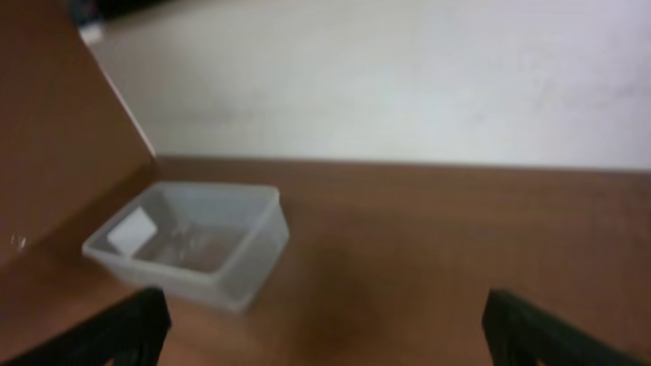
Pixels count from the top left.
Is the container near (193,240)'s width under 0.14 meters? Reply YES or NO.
NO
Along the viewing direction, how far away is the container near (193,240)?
about 0.659 meters
